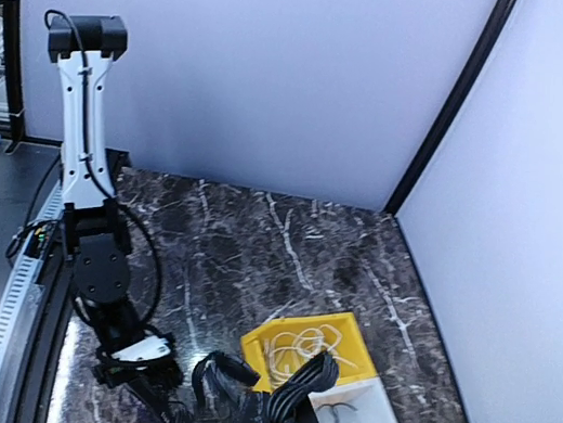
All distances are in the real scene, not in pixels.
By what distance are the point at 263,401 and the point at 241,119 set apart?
77.9 centimetres

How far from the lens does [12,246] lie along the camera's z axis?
0.544 m

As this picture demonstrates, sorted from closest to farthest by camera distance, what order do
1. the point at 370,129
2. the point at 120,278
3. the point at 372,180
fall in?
the point at 120,278
the point at 370,129
the point at 372,180

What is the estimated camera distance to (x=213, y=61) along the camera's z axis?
714mm

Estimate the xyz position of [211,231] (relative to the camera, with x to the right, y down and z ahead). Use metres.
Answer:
(-0.141, 0.040, 0.741)

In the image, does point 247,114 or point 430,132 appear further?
point 430,132

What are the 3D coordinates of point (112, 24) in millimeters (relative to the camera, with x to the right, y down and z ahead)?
(-195, -217, 361)

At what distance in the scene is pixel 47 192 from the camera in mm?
667

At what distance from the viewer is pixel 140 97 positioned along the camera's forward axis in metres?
0.745

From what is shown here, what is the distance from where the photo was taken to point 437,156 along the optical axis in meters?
0.876

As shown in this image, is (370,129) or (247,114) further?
(370,129)

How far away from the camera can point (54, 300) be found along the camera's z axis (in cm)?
51.3

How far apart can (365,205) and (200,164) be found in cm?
46.9

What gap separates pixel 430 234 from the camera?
86.0 cm

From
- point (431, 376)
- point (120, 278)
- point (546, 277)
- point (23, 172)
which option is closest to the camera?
point (120, 278)

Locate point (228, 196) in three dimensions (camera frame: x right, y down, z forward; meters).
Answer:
(-0.119, -0.033, 0.835)

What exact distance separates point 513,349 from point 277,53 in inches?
28.79

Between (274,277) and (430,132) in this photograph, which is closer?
(274,277)

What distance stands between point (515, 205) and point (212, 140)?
0.666 metres

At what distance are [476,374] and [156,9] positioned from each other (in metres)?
0.950

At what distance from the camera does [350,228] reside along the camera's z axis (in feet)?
2.908

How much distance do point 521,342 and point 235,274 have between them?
542mm

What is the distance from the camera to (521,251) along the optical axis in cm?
58.2
